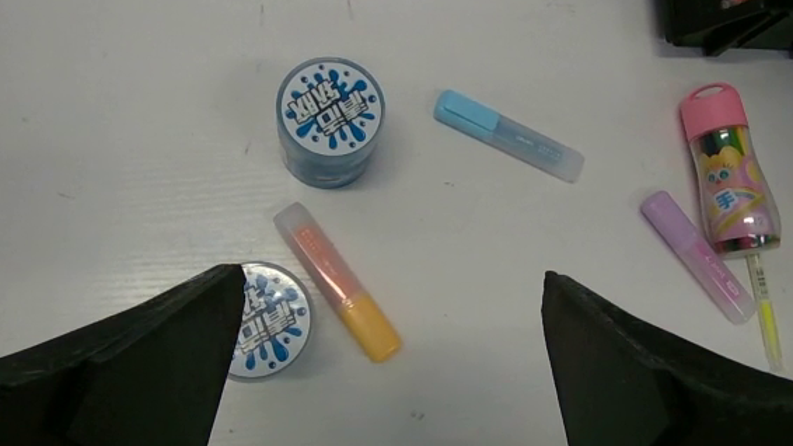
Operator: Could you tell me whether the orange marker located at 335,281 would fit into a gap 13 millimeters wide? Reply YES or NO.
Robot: NO
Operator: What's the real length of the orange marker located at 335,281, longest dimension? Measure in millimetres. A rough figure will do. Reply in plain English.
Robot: My estimate is 117 millimeters.
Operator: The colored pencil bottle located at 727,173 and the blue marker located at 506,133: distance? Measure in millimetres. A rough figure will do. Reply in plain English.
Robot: The distance is about 166 millimeters.
